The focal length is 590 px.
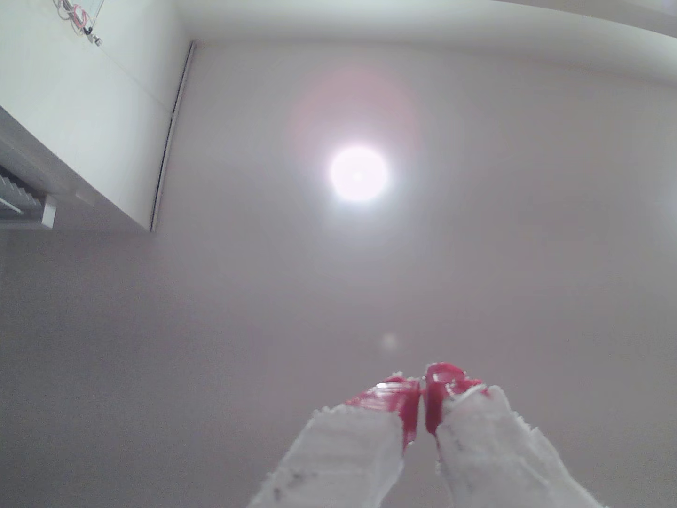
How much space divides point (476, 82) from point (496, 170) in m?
0.181

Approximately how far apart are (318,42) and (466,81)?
11.55 inches

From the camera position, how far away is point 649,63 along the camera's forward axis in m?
0.938

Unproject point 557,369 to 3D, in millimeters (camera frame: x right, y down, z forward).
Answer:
(374, 198, 927)

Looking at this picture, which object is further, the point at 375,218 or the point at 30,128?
the point at 375,218

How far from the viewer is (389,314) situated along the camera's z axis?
0.966 meters

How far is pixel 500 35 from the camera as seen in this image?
3.163 ft

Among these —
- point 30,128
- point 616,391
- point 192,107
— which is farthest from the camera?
point 192,107

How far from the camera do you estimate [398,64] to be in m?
1.046

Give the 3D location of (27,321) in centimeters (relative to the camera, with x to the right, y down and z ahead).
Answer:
(-65.1, 13.5, 102.7)

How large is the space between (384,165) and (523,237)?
0.273 metres

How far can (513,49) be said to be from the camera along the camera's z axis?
3.295 feet

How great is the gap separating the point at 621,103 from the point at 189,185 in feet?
2.802

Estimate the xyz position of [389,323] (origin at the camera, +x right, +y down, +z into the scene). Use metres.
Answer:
(0.084, 0.116, 0.963)

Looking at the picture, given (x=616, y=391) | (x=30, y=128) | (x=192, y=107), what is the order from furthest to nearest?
(x=192, y=107) → (x=616, y=391) → (x=30, y=128)

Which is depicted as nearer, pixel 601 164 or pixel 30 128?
pixel 30 128

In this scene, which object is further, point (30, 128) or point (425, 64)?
point (425, 64)

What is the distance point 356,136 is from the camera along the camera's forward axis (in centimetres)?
102.6

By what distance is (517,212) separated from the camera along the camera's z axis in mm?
979

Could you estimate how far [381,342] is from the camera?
0.958 meters

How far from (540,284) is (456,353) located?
0.624 ft

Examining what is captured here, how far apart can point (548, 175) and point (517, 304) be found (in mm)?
244

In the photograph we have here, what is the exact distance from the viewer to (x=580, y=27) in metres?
0.889
